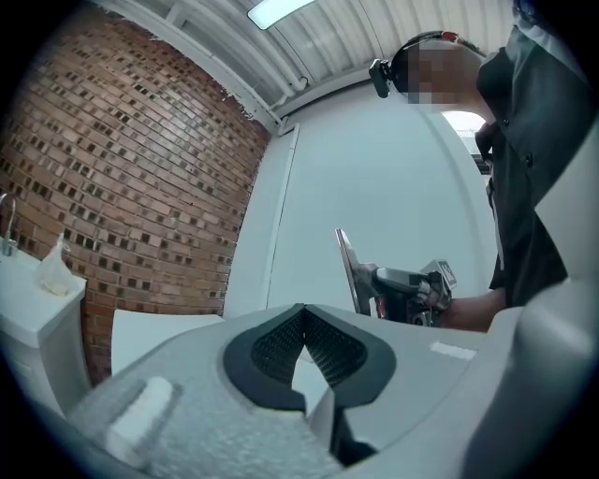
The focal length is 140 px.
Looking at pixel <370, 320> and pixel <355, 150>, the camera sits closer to pixel <370, 320>.
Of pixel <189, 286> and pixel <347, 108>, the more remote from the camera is pixel <347, 108>.
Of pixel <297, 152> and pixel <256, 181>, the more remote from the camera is pixel <256, 181>.
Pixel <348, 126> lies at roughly 768 millimeters from the camera.
